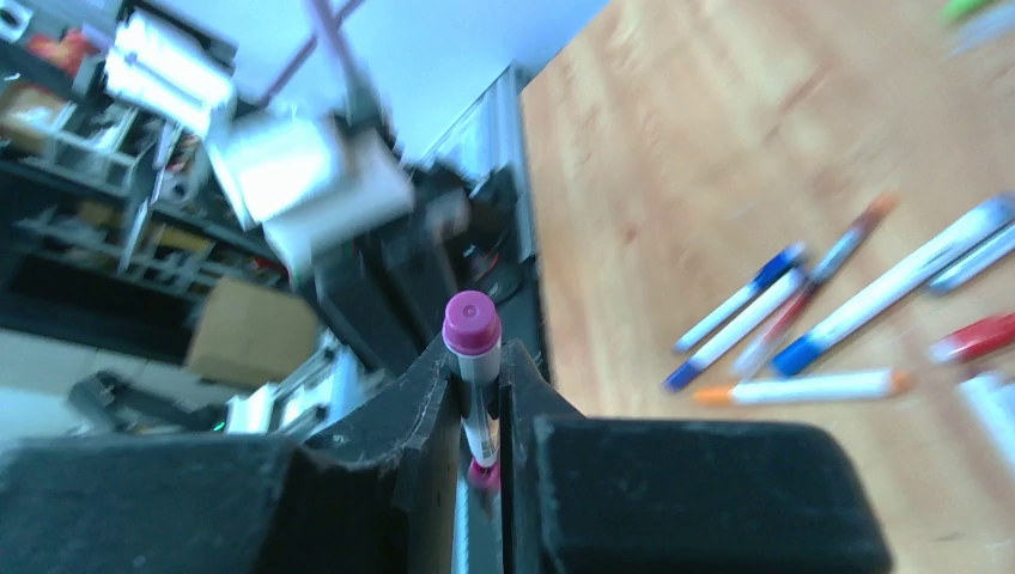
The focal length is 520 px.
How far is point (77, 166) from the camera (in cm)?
394.5
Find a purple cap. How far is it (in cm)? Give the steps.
Location: (470, 317)
Edge pixels: (472, 291), (472, 354)
Size in the image = 354 - 291 = 63 px
Real size ~ 1.3 cm
Depth = focal length * real size / size in the image = 520 * 1.3 / 63 = 10.7 cm
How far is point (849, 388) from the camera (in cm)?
28.9
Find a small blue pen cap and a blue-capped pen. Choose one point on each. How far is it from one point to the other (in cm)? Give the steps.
Small blue pen cap: pixel (801, 353), depth ~ 31.1 cm
Blue-capped pen: pixel (788, 260), depth ~ 33.8 cm
Offset across the image ~ 5.9 cm
Depth offset = 33.8 - 31.1 = 2.7 cm
Straight-line distance = sqrt(offset across the image**2 + depth offset**2) = sqrt(5.9**2 + 2.7**2) = 6.5 cm
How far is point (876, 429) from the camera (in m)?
0.279
